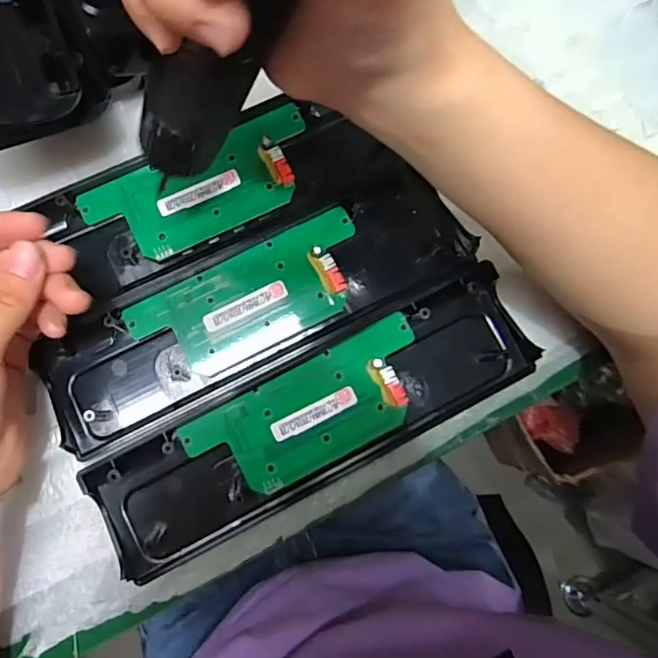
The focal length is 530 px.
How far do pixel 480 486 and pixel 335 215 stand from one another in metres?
1.00

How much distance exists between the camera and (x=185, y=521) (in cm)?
28.2

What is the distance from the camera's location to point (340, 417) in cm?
29.3

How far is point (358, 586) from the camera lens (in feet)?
1.35

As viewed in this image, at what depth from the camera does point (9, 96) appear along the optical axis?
8.40 inches

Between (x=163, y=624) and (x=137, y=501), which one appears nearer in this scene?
(x=137, y=501)

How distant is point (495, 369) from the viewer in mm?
323

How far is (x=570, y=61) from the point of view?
0.35 metres

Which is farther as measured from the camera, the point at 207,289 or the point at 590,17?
the point at 590,17

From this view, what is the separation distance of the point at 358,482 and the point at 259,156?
7.61 inches

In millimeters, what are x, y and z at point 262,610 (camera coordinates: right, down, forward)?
(-52, 208, 397)

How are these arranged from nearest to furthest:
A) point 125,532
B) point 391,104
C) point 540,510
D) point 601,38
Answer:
point 391,104, point 125,532, point 601,38, point 540,510

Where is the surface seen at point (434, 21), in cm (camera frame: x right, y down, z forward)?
(2.6, -7.8, 13.8)

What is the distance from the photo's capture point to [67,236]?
0.924 ft

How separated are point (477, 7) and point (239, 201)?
198mm

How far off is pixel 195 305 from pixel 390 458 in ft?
0.46

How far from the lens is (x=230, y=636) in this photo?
392 millimetres

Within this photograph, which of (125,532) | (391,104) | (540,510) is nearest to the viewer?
(391,104)

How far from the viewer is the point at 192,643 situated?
1.381ft

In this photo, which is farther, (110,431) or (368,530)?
(368,530)

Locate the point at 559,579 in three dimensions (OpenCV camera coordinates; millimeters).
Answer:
(428, 479, 1121)

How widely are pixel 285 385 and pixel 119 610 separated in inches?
5.87

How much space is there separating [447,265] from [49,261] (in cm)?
21.6
